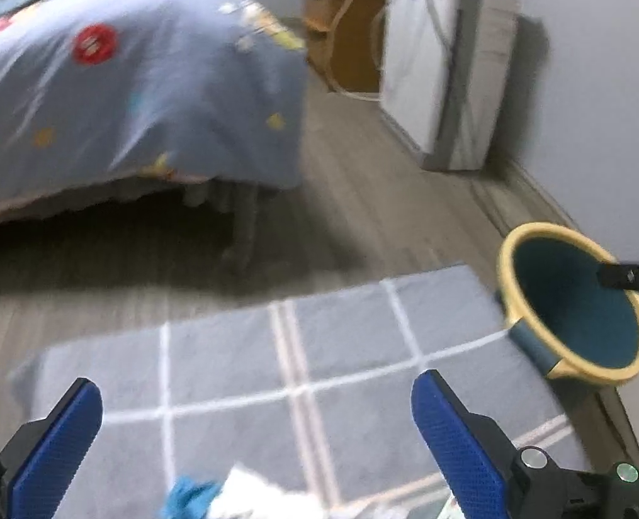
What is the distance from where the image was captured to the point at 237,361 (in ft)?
1.172

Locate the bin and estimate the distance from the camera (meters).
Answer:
(573, 309), 0.541 meters

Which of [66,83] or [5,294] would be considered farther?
[5,294]

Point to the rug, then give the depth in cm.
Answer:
(322, 347), 37.7 cm

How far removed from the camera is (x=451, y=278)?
0.455m

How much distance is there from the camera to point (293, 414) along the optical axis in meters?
0.325

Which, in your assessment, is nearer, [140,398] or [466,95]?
[140,398]

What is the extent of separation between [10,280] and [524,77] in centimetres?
145.3

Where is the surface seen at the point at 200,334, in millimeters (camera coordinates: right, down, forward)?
(-119, 76, 372)

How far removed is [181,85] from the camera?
52.8cm

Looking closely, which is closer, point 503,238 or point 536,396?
point 536,396

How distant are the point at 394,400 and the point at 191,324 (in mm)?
217

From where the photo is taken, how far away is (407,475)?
0.289 meters

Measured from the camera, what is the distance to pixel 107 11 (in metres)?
0.474

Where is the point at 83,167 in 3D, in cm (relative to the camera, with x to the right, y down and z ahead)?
(-40.3, -16.5, 56.8)

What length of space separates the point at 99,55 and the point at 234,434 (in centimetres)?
58.7

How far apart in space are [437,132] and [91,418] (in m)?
1.098

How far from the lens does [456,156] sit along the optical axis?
3.583ft

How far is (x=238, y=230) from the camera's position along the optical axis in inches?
28.89
